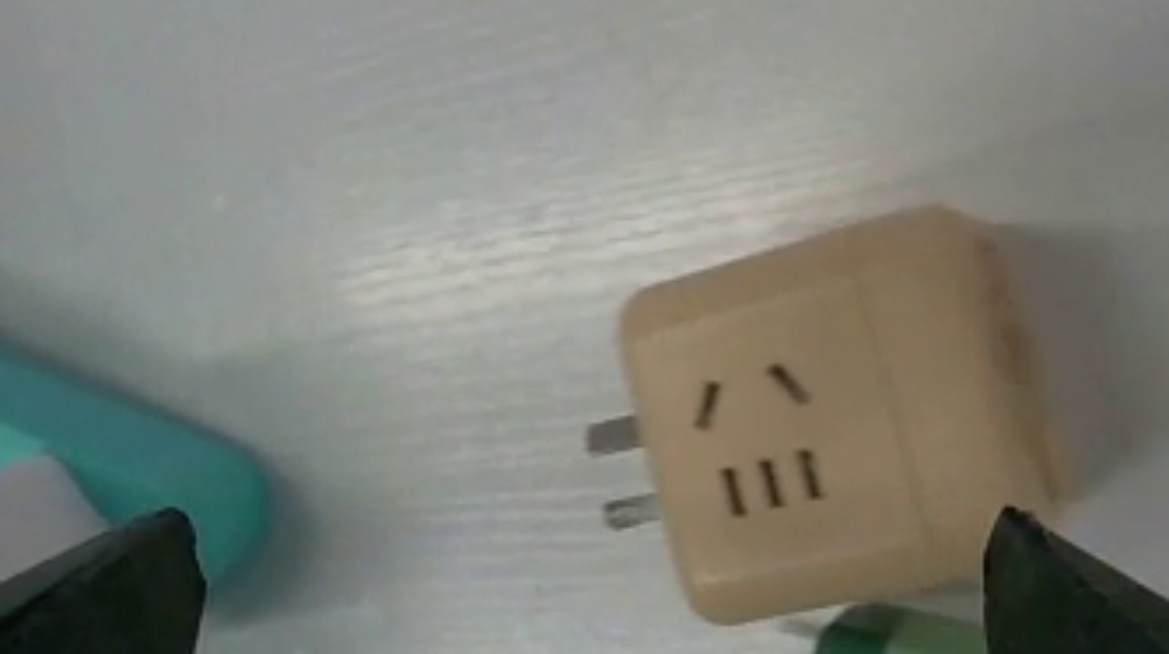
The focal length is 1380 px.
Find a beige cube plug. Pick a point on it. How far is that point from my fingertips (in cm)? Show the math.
Where the fingertips would meet: at (584, 556), depth ≈ 14.9 cm
Beige cube plug: at (841, 424), depth ≈ 20.9 cm
Forward = object depth - fingertip depth = 20.9 - 14.9 = 6.0 cm
Right of the fingertips ≈ 3.7 cm
Down from the fingertips ≈ -1.2 cm
Total distance = sqrt(forward^2 + right^2 + down^2) = sqrt(6.0^2 + 3.7^2 + (-1.2)^2) = 7.2 cm
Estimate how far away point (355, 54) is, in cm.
30.7
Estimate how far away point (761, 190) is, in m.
0.272
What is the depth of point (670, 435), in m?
0.220
